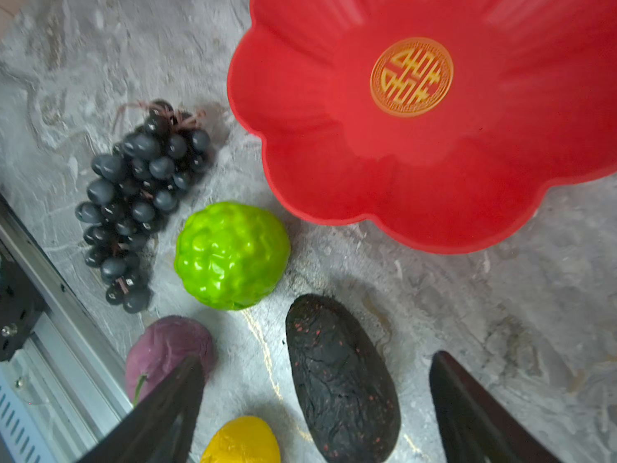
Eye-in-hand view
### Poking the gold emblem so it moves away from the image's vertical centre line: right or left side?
left

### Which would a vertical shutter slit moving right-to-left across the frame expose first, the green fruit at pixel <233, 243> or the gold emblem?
the gold emblem

